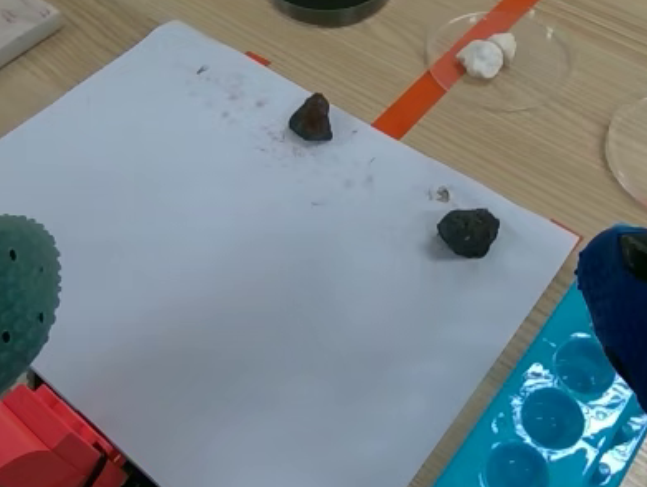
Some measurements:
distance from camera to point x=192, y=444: 28 cm
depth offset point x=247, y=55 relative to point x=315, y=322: 11 cm
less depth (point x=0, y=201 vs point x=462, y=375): point x=462, y=375
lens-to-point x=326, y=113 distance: 37 cm
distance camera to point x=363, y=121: 38 cm
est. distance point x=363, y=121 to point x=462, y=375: 16 cm
